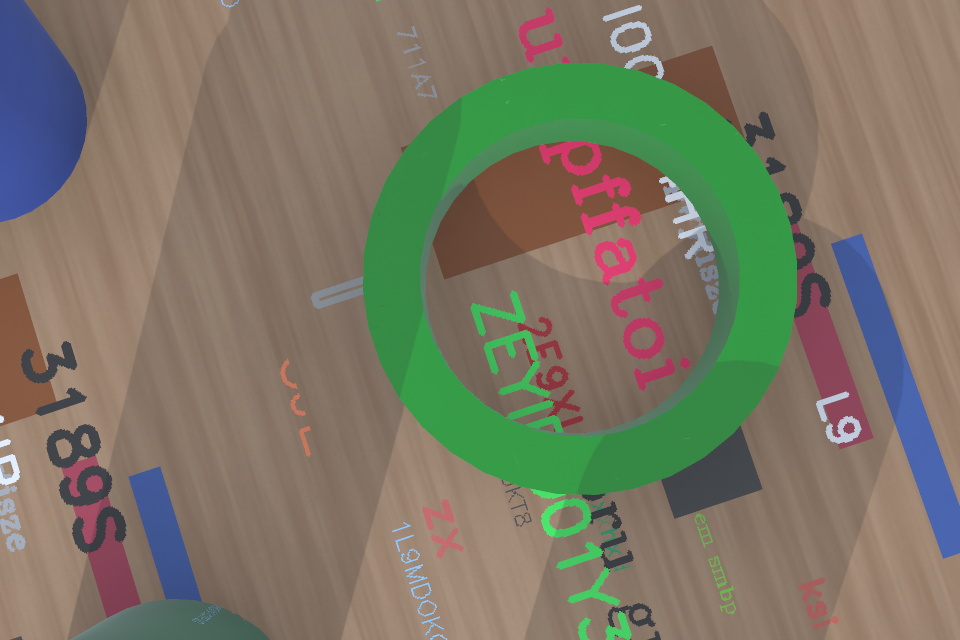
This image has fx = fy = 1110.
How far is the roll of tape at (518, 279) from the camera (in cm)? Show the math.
Actual size: about 10.3 cm
Opposite edges: (363, 279), (796, 279)
Apparent size = 796 - 363 = 433 px
Distance = focal length * actual size / apparent size = 1110 * 10.3 / 433 = 26.4 cm
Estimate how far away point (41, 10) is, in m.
0.293
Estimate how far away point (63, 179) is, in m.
0.287
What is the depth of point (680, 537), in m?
0.283
